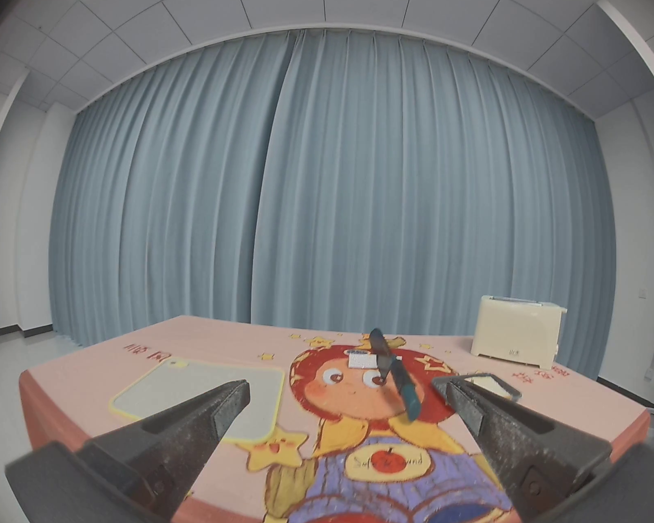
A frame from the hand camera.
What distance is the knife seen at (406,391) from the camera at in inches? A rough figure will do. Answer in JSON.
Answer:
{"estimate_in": 10}
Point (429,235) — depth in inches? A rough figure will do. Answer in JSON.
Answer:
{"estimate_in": 44}
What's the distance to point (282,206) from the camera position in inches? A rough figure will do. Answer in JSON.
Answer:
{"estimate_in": 47}
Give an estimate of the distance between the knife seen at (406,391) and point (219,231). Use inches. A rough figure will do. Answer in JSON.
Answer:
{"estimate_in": 50}
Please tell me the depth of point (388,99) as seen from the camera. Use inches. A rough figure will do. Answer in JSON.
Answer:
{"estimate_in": 46}
